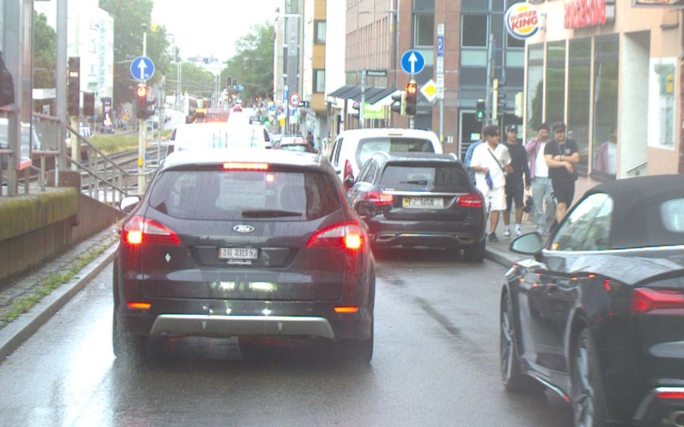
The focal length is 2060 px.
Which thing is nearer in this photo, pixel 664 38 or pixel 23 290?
pixel 23 290

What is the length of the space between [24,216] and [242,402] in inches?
237

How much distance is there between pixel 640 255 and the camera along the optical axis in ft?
33.7

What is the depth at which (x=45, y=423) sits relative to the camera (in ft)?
36.7

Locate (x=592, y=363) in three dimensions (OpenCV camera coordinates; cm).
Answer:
(113, 67, 933)

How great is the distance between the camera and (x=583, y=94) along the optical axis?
1355 inches

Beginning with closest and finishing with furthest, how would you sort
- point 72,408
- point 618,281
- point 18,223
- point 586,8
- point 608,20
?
point 618,281
point 72,408
point 18,223
point 608,20
point 586,8

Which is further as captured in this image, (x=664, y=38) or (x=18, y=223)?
(x=664, y=38)

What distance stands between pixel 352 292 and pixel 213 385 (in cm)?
107

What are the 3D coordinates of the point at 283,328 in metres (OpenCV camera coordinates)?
(-0.37, 0.72, 13.07)

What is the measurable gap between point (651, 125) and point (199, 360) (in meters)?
17.1

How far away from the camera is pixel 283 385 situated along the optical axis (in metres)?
13.2

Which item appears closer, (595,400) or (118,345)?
(595,400)

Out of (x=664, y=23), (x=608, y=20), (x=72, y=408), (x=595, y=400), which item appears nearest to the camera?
(x=595, y=400)

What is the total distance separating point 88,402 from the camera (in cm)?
1303

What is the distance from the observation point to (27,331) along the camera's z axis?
50.5 feet

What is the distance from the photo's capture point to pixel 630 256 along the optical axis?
402 inches

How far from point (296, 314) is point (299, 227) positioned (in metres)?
0.56

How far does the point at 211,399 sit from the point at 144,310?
0.80 metres

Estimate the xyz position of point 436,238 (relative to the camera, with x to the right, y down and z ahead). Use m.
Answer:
(1.24, 0.33, 27.23)

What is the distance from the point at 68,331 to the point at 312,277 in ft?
12.5

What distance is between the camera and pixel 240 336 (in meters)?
13.2

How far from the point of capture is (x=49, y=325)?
1631 centimetres
